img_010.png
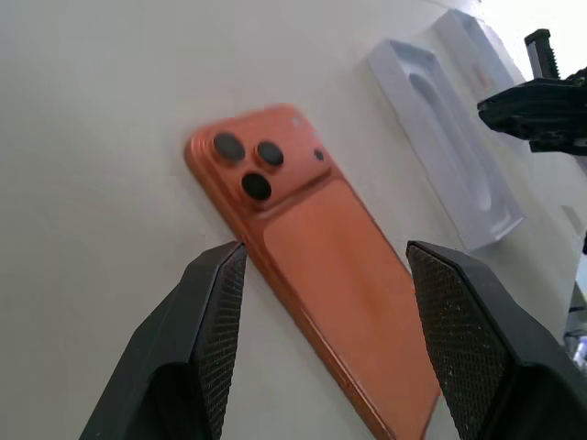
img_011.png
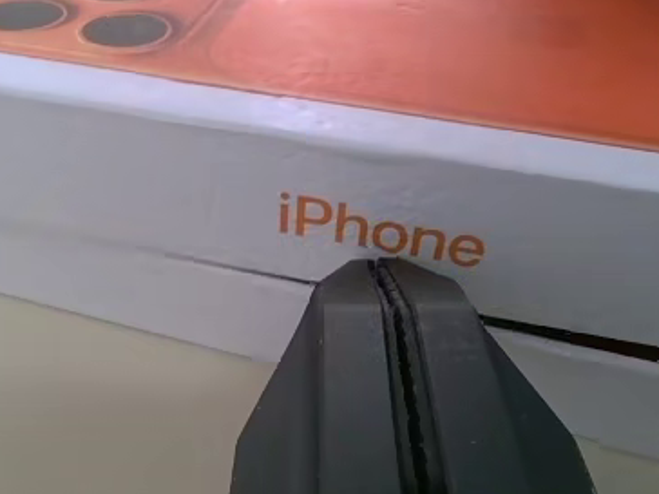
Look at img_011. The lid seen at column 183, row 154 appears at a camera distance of 9.7 centimeters.
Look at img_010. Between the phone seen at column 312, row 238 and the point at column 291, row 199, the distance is 2.1 centimeters.
